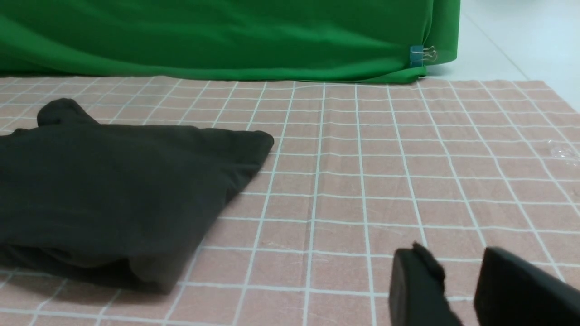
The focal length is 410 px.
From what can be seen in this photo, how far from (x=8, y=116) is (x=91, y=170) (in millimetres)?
305

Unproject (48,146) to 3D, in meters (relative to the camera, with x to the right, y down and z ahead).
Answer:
(-0.251, -0.024, 0.416)

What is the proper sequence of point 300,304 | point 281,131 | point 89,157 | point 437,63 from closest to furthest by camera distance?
point 300,304, point 89,157, point 281,131, point 437,63

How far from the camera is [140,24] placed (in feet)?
2.185

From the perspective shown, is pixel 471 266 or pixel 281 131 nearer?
pixel 471 266

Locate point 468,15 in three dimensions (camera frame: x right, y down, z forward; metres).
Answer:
(0.406, -0.371, 0.988)

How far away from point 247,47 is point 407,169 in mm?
367

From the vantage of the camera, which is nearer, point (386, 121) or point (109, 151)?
point (109, 151)

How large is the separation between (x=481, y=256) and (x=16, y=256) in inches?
14.86

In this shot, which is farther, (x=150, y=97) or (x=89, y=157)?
(x=150, y=97)

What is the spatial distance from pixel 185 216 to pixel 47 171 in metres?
0.151

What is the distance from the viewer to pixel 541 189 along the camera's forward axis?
41.2cm

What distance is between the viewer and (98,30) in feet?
2.203

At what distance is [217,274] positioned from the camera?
0.331 metres

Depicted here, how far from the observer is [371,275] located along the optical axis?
1.070 feet

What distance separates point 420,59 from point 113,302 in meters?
0.542

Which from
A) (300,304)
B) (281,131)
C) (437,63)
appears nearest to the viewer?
(300,304)

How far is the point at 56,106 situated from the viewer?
1.729ft

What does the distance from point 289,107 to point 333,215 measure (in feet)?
0.804

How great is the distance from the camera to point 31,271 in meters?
0.339

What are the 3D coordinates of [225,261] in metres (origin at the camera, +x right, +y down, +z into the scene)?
(-0.060, 0.076, 0.343)

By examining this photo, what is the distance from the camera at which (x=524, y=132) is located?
0.511 m

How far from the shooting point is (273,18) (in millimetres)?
655
